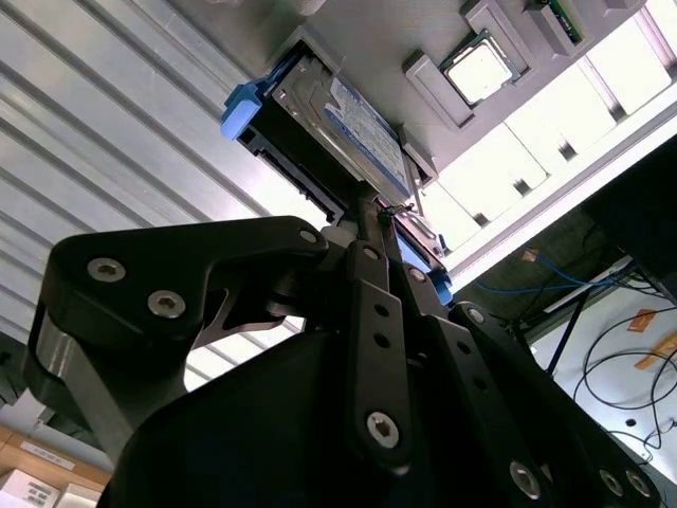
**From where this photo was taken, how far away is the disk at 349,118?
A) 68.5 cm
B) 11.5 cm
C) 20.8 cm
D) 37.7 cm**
C) 20.8 cm

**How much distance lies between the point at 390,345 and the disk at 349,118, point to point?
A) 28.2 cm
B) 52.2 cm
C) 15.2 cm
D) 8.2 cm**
C) 15.2 cm

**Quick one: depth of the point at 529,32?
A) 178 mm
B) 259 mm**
B) 259 mm

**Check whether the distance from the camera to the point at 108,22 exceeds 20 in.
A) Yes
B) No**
B) No

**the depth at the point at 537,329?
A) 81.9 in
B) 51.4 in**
B) 51.4 in

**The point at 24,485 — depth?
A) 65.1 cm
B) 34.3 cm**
A) 65.1 cm

